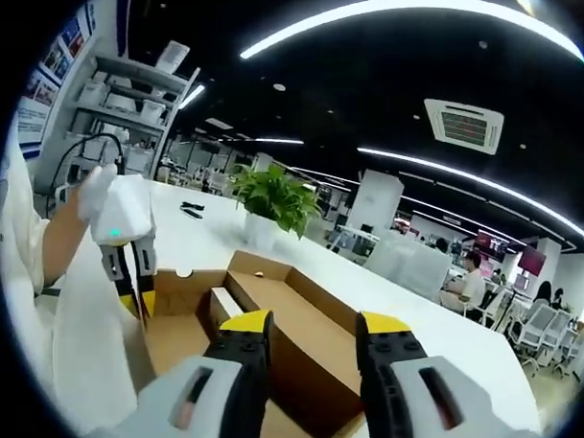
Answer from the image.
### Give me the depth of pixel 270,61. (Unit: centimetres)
Close to 220.6 cm.

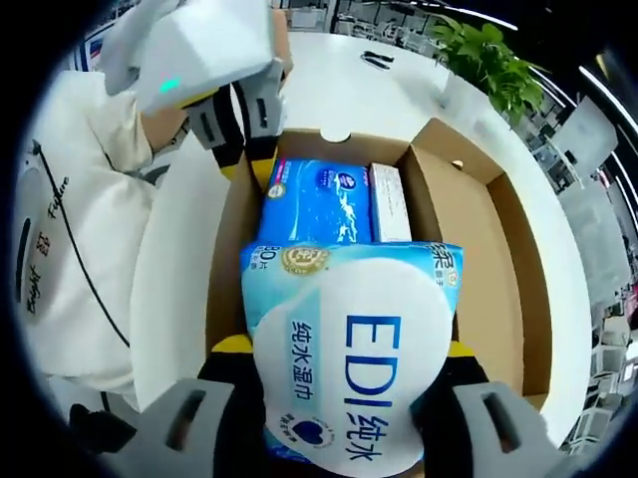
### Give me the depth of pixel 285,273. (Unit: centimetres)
Close to 7.7 cm.

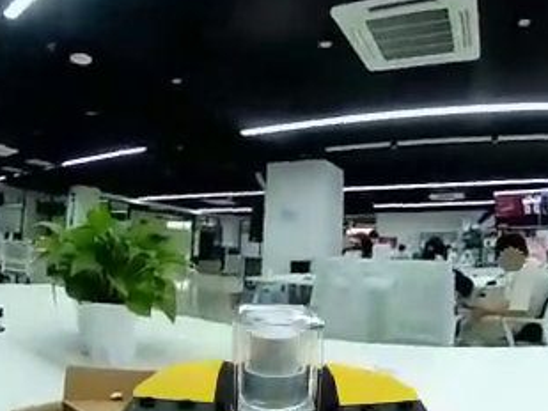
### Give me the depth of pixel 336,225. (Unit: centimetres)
Close to 504.8 cm.

